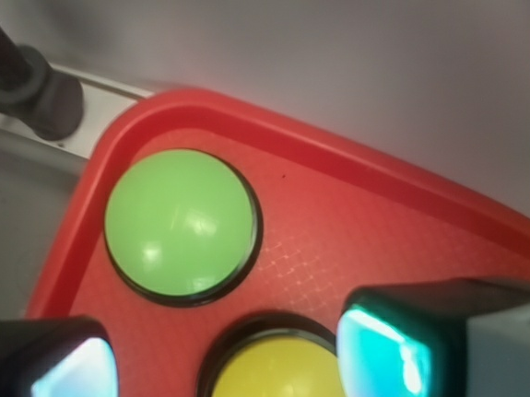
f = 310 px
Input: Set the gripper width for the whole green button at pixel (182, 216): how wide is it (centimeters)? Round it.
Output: Roughly 7 centimeters
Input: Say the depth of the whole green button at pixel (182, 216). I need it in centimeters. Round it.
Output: Roughly 14 centimeters
